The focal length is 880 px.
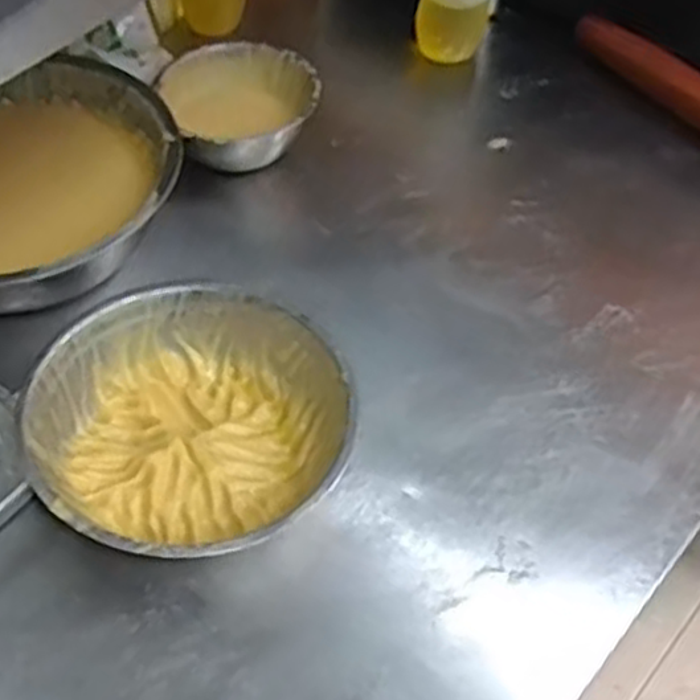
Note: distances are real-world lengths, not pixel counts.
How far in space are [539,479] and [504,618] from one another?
0.418ft

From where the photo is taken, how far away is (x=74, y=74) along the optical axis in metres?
0.899

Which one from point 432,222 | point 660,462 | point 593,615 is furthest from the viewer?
point 432,222

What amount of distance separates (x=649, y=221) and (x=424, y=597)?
47.8 cm

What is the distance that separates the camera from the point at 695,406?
77.8cm

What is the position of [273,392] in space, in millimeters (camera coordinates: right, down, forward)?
(-65, 37, 740)

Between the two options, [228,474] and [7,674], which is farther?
[228,474]

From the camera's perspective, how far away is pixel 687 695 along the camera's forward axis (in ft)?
4.932

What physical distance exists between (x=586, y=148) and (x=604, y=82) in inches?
4.41

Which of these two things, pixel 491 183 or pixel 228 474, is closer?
pixel 228 474

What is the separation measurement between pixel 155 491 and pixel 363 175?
445 millimetres

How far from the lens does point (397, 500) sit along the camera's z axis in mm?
698

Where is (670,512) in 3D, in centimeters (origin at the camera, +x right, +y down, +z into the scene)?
(24.5, 12.9, 70.9)

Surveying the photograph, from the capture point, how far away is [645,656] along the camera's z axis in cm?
154.2

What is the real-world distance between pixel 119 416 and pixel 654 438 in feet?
1.443

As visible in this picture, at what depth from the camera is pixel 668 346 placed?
820 mm

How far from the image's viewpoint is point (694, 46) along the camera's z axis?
1.065 metres

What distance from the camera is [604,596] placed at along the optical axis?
2.157ft

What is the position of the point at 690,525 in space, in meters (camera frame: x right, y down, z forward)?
(0.257, 0.138, 0.702)

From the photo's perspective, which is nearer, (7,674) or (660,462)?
(7,674)

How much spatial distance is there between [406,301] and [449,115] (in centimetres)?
29.7

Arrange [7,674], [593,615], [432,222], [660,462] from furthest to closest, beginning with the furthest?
[432,222], [660,462], [593,615], [7,674]

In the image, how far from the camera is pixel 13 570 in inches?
24.94
